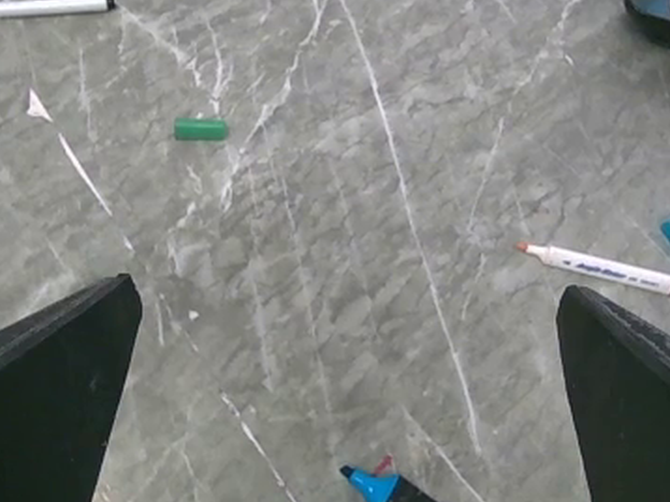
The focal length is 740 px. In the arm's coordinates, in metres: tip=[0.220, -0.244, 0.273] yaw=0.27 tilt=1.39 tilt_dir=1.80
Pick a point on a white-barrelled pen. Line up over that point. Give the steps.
White-barrelled pen: at (654, 281)
Spot straight below the gripper: (250, 488)
Offset right in the image ≈ 0.246 m
Offset up in the image ≈ 0.134 m
Image right, in the arm's axes = (cos(yaw), sin(yaw)) = (cos(0.27), sin(0.27)) = (0.964, 0.267)
Image up, in the arm's axes = (-sin(yaw), cos(yaw)) = (-0.267, 0.964)
Move = offset right * image right + offset up * image up = 0.246 * (0.964, 0.267) + 0.134 * (-0.267, 0.964) = (0.201, 0.195) m
New position = tip + move = (0.220, -0.244) + (0.201, 0.195) = (0.421, -0.049) m
Length of the move = sqrt(0.201^2 + 0.195^2) = 0.280 m
Lined up before the move (within 0.02 m)? 0.280 >= 0.02, so no
